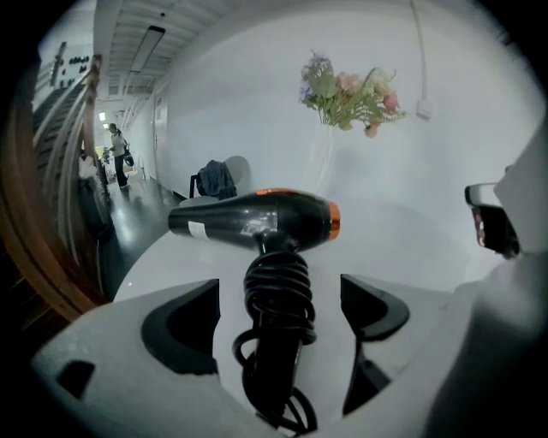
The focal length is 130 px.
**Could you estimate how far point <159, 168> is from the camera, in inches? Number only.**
82.9

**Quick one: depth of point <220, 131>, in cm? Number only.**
103.0

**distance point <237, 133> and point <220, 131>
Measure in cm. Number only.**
23.3

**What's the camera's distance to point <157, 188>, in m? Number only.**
2.222

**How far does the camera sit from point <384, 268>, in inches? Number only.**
7.0

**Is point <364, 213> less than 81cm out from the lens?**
yes

